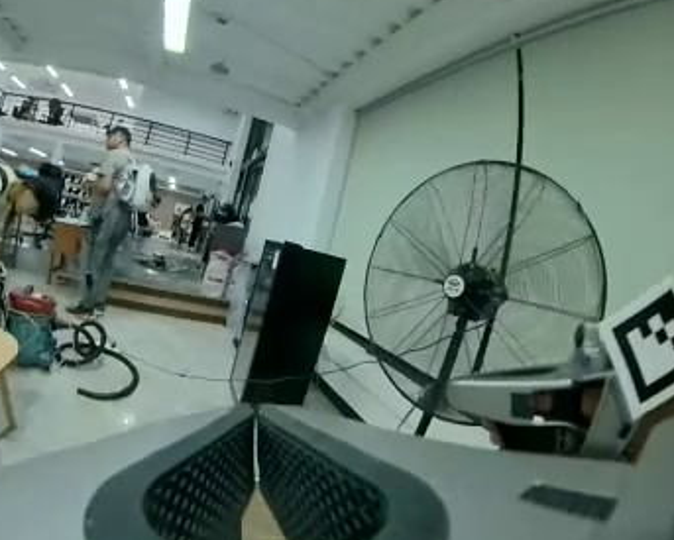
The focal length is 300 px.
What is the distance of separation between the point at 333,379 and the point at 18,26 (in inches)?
201.06

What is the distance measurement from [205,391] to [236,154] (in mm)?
4394

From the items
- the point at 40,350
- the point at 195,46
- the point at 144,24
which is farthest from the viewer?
the point at 195,46

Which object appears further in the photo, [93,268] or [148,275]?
[148,275]

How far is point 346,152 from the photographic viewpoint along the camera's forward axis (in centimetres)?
301.5

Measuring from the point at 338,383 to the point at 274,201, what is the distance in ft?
9.30

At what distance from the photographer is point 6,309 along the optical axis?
965mm

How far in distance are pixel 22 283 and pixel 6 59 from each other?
3087mm

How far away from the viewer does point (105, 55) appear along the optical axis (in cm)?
237.2

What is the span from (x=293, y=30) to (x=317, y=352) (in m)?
2.67

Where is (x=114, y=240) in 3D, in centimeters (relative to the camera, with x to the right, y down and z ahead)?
(-197.1, -25.7, 215.8)

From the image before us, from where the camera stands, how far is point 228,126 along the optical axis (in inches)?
186.76

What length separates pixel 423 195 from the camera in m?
1.07

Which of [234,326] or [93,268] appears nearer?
[93,268]

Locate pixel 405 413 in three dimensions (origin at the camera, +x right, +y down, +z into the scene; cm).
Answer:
(42.4, 82.6, 168.8)

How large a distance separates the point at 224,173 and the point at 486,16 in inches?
179.72

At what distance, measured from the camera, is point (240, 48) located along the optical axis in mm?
2460

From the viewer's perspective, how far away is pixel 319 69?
2.79 m

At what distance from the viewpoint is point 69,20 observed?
1654 millimetres

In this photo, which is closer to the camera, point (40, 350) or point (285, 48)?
point (40, 350)

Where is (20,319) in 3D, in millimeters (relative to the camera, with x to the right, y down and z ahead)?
(-1680, 307, 1020)

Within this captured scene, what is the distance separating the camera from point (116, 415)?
116.9 centimetres

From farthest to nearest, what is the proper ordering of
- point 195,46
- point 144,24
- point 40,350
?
1. point 195,46
2. point 144,24
3. point 40,350
